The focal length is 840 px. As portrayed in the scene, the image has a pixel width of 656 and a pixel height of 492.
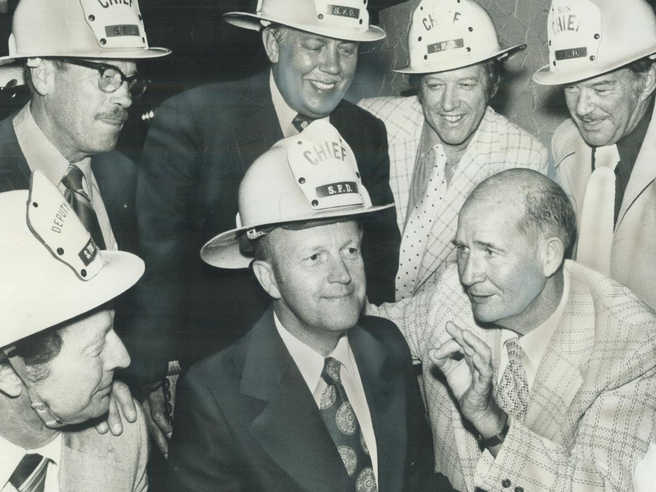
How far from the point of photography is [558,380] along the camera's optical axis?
2.69 m

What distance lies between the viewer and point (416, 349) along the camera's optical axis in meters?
2.88

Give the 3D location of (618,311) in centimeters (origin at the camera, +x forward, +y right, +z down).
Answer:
(274, 94, 21)

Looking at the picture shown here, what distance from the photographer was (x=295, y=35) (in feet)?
8.93

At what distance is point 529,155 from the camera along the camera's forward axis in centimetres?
283

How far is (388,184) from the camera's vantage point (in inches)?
115

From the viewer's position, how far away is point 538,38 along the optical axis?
110 inches

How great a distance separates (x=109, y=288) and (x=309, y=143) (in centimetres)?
74

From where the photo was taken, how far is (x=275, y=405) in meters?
2.59

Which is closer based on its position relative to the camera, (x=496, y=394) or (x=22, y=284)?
(x=22, y=284)

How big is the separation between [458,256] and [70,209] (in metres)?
1.22

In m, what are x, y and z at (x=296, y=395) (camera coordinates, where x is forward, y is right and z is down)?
(2.62, -0.10, 0.47)

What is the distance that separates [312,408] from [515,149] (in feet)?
3.60

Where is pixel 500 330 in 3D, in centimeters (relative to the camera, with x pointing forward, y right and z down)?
(272, 56, 27)

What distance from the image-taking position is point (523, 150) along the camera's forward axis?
284 centimetres

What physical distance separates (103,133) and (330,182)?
0.72 metres

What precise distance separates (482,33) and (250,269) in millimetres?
1078

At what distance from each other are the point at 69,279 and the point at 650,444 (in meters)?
1.83

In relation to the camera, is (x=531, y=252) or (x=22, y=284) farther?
(x=531, y=252)

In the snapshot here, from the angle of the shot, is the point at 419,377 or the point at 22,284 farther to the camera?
the point at 419,377

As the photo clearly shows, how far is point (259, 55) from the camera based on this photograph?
279 cm
